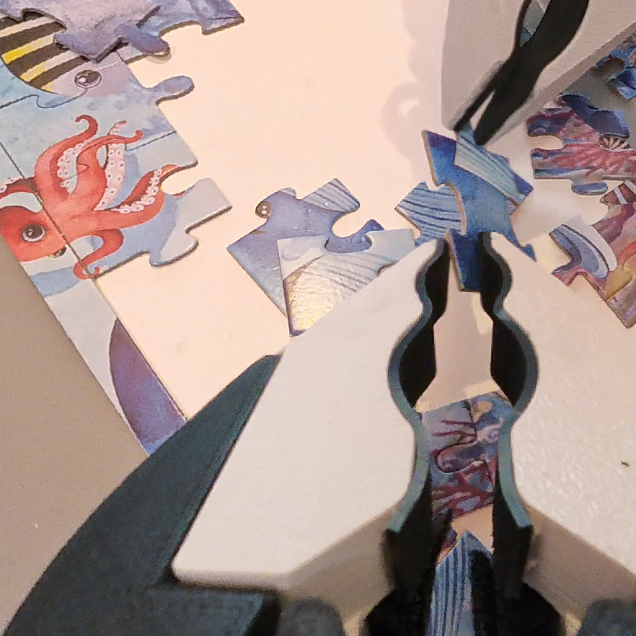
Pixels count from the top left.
What distance is the spot at pixel (599, 190) from the camera at, in millimetres?

Roughly 216mm.

What's the camera depth reading for the spot at pixel (190, 579), in millimetres?

Approximately 70mm.

So how far away from us is the spot at pixel (567, 481) in this picture, in millimetres?

68mm from the camera.

